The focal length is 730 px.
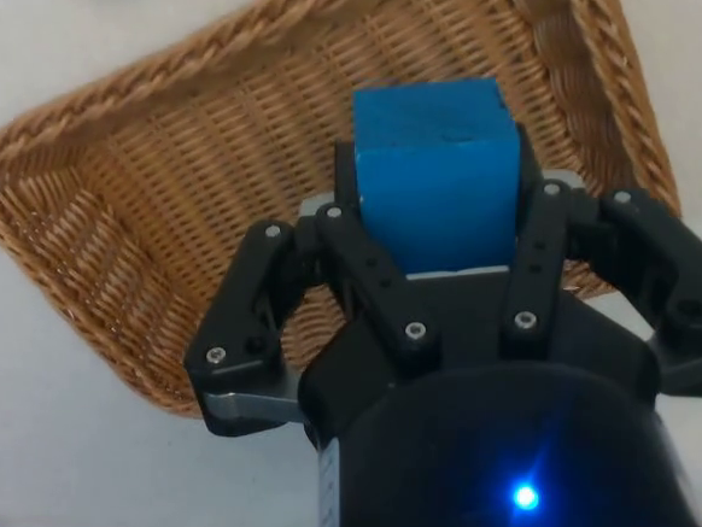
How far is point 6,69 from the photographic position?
1.229 feet

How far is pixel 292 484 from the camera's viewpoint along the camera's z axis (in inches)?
21.86

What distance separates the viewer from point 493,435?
0.11 metres

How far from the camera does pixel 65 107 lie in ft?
1.04

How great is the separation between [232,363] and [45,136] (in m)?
0.22

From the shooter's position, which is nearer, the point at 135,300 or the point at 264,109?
the point at 264,109

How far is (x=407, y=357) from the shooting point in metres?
0.13

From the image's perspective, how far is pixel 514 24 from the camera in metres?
0.33

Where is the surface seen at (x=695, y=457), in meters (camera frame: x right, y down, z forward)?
(0.234, 0.132, 0.504)

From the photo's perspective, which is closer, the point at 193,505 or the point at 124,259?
the point at 124,259

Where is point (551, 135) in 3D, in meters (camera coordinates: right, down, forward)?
(0.098, -0.062, 0.361)

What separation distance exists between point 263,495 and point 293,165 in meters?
0.30

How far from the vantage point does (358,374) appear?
137 millimetres

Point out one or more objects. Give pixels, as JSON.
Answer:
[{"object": "blue block", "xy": [437, 183]}]

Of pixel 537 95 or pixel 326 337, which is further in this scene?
pixel 326 337

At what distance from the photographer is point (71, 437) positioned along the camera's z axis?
1.774ft

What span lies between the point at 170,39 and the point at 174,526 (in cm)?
40.5

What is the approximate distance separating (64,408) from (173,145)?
24.5 centimetres
